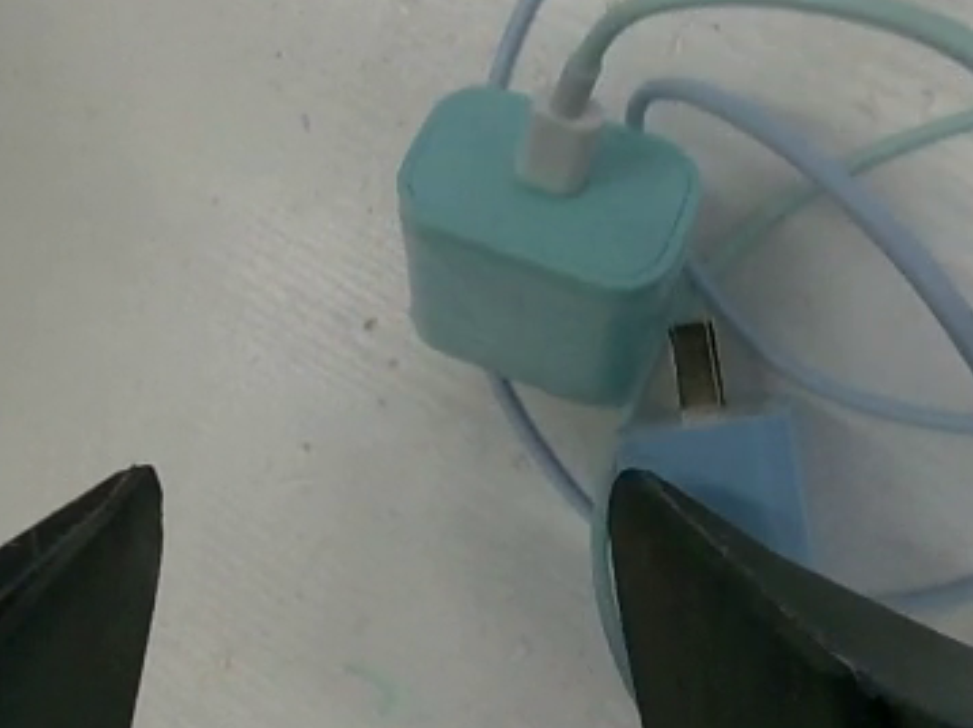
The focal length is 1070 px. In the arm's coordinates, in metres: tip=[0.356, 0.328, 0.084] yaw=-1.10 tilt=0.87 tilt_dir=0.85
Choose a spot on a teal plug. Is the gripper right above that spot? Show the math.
Teal plug: pixel (547, 253)
Where the gripper would land: (521, 432)
Gap right in the image ≈ 0.018 m
Gap up in the image ≈ 0.033 m
Image right, in the arm's axes = (cos(yaw), sin(yaw)) = (cos(-1.10), sin(-1.10)) = (0.454, -0.891)
Image up, in the arm's axes = (-sin(yaw), cos(yaw)) = (0.891, 0.454)
Move = gap right * image right + gap up * image up = 0.018 * (0.454, -0.891) + 0.033 * (0.891, 0.454) = (0.038, -0.001) m
New position = tip + move = (0.356, 0.328) + (0.038, -0.001) = (0.394, 0.327) m
Length of the move = sqrt(0.038^2 + (-0.001)^2) = 0.038 m
Lined up (within 0.02 m)? 0.038 >= 0.02, so no
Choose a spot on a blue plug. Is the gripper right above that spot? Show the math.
Blue plug: pixel (737, 487)
Where the gripper would land: (521, 432)
Gap right in the image ≈ 0.045 m
Gap up in the image ≈ 0.000 m
Image right, in the arm's axes = (cos(yaw), sin(yaw)) = (cos(-1.10), sin(-1.10)) = (0.454, -0.891)
Image up, in the arm's axes = (-sin(yaw), cos(yaw)) = (0.891, 0.454)
Move = gap right * image right + gap up * image up = 0.045 * (0.454, -0.891) + 0.000 * (0.891, 0.454) = (0.020, -0.040) m
New position = tip + move = (0.356, 0.328) + (0.020, -0.040) = (0.376, 0.288) m
Length of the move = sqrt(0.020^2 + (-0.040)^2) = 0.045 m
Lined up (within 0.02 m)? 0.045 >= 0.02, so no
